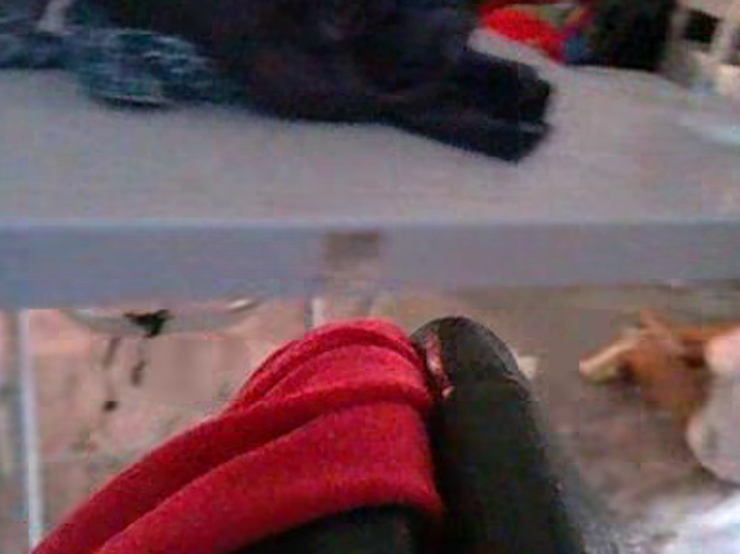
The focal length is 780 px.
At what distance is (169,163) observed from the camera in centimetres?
37.5

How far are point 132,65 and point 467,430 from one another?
442 millimetres

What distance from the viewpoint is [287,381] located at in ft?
0.263

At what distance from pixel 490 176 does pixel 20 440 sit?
598mm

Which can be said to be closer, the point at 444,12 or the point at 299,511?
the point at 299,511

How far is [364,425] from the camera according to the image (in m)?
0.066

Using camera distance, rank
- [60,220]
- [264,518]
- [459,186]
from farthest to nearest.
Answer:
1. [459,186]
2. [60,220]
3. [264,518]

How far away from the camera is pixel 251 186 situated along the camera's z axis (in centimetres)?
36.8

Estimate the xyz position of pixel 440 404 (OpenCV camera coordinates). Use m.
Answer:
(0.007, 0.012, 0.073)

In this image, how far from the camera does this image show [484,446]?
6.5 cm

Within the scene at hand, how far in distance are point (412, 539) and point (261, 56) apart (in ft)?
1.428

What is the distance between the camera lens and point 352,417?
0.067 metres

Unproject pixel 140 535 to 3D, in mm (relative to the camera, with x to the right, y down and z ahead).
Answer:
(-18, 20, 59)

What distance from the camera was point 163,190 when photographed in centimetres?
34.7

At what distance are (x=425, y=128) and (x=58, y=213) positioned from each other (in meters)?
0.242

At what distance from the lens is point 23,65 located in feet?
1.505

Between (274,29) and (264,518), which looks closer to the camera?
(264,518)

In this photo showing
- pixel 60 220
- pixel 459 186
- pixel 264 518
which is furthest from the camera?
pixel 459 186

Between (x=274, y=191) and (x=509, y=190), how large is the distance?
136mm

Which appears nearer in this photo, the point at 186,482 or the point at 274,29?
the point at 186,482

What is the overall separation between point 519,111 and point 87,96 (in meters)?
0.269

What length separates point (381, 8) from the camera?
1.597ft

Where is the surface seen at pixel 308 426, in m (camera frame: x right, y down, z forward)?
(-0.005, 0.013, 0.066)
